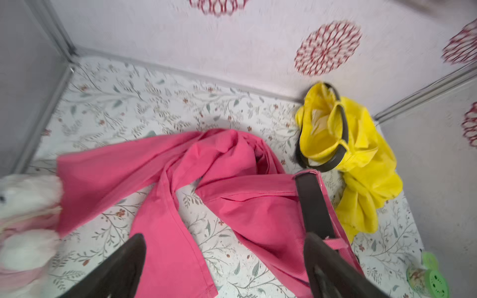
I need to move sideways to line up with the pink cloth seen at (246,188), and the move is 0.034 metres to the right.
In the pointing direction, the distance still to close between the jaws and the pink cloth seen at (246,188) is 0.171 metres.
